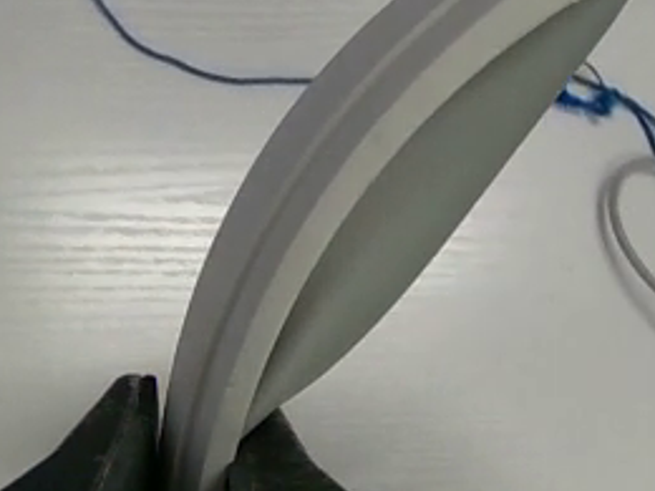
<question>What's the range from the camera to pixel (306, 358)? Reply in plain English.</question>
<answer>Pixel (306, 358) has a depth from the camera of 4.7 in.</answer>
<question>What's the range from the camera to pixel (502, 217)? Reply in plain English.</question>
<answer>Pixel (502, 217) has a depth from the camera of 15.5 in.</answer>
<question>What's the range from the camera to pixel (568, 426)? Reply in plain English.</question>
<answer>Pixel (568, 426) has a depth from the camera of 15.2 in.</answer>
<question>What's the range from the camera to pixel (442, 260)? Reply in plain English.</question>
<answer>Pixel (442, 260) has a depth from the camera of 15.0 in.</answer>
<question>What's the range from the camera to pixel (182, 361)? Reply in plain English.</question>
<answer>Pixel (182, 361) has a depth from the camera of 4.6 in.</answer>
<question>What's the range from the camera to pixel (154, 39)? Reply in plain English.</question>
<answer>Pixel (154, 39) has a depth from the camera of 14.1 in.</answer>
